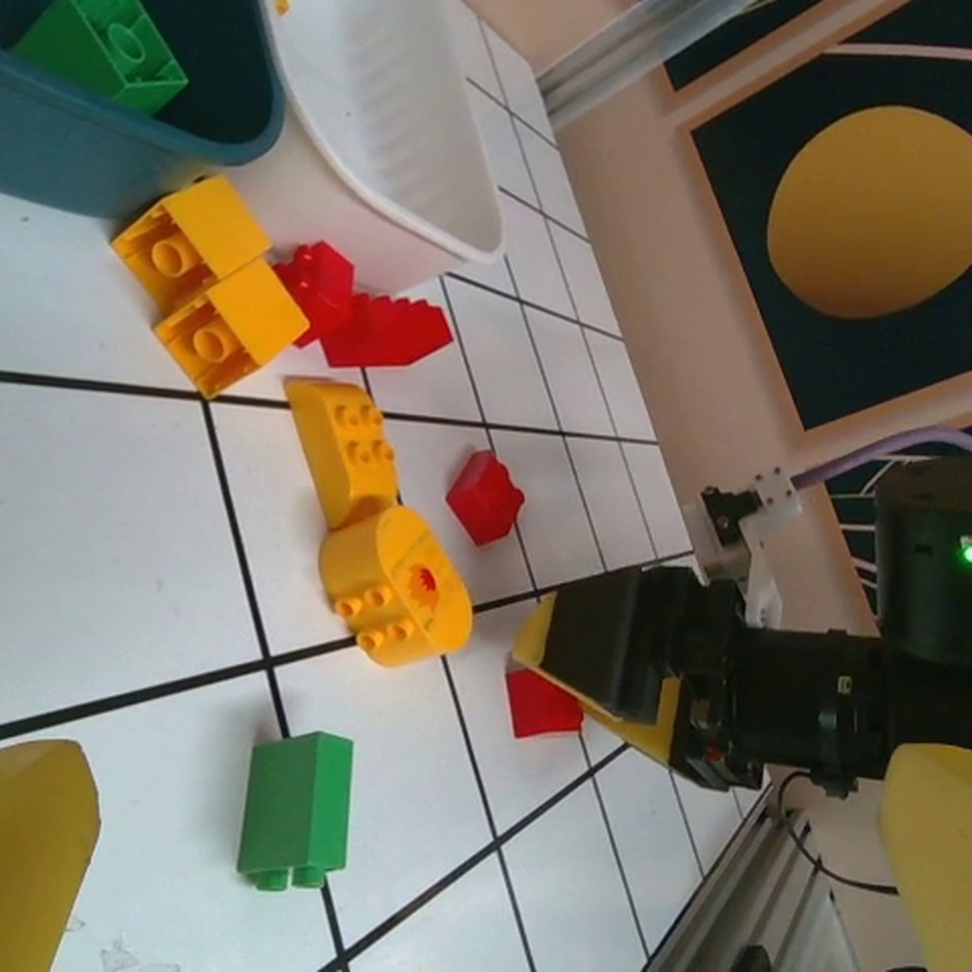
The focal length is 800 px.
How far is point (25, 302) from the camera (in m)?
0.25
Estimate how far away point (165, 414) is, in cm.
27.8
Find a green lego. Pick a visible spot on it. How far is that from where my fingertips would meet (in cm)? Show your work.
Where the fingertips would meet: pixel (488, 782), depth ≈ 9.4 cm
Green lego: pixel (298, 790), depth ≈ 24.1 cm
Ahead = object depth - fingertip depth = 24.1 - 9.4 = 14.7 cm
Right of the fingertips ≈ -5.5 cm
Down from the fingertips ≈ 5.6 cm
Distance = sqrt(ahead^2 + right^2 + down^2) = sqrt(14.7^2 + (-5.5)^2 + 5.6^2) = 16.7 cm
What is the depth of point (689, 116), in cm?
75.7
